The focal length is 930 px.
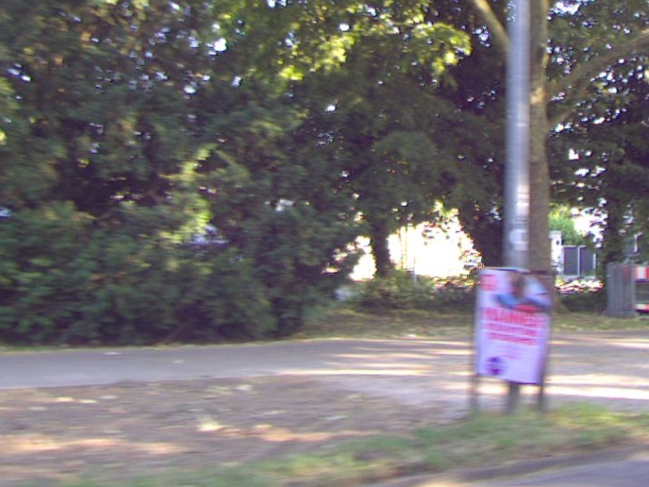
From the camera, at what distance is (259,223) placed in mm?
14666

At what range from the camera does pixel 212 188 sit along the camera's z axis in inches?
556

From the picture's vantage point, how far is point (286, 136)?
14420 millimetres

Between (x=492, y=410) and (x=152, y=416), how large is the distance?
11.0ft

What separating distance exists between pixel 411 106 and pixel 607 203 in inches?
289

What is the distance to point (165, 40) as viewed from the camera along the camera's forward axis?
14864 mm

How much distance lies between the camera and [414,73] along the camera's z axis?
22792 mm

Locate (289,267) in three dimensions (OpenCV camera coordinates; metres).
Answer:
(-0.58, 0.37, 14.97)

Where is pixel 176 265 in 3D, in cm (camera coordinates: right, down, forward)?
(-208, 30, 1296)

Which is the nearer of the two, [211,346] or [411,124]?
[211,346]

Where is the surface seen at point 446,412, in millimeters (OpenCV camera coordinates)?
(1186, 1583, 9089)

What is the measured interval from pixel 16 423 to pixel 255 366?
401cm

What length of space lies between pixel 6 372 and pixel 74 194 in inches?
188

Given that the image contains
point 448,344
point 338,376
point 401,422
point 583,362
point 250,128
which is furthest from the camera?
point 448,344

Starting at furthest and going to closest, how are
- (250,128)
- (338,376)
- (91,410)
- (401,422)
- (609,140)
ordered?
1. (609,140)
2. (250,128)
3. (338,376)
4. (91,410)
5. (401,422)

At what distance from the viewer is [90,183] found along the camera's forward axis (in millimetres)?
16429

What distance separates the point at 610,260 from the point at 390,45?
731 centimetres

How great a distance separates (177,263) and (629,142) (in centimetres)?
1385

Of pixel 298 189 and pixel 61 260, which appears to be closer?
pixel 61 260

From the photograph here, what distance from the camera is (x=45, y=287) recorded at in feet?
42.9

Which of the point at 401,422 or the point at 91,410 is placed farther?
the point at 91,410

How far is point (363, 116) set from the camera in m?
19.6

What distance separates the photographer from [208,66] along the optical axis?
15781 mm
